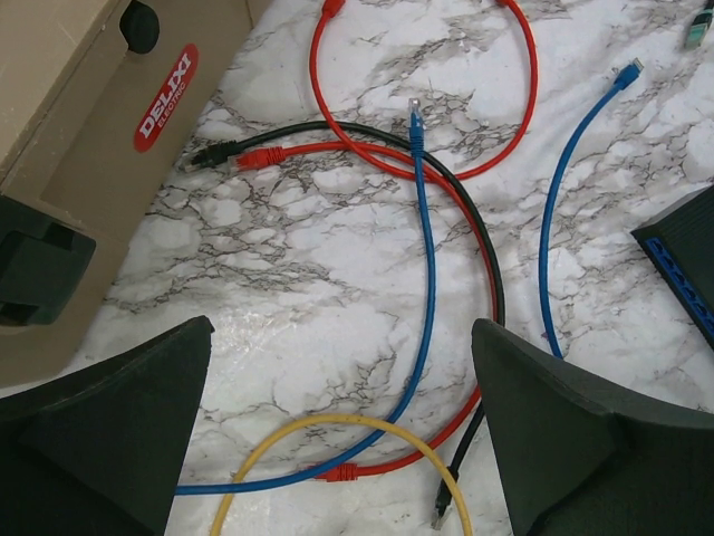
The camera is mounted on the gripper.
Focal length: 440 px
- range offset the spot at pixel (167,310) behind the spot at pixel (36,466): 25.5 centimetres.
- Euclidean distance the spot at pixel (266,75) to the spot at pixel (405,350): 25.0 centimetres.
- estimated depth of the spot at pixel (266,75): 35.9 centimetres.
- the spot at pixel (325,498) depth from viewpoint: 31.1 centimetres.
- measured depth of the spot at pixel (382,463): 31.5 centimetres.
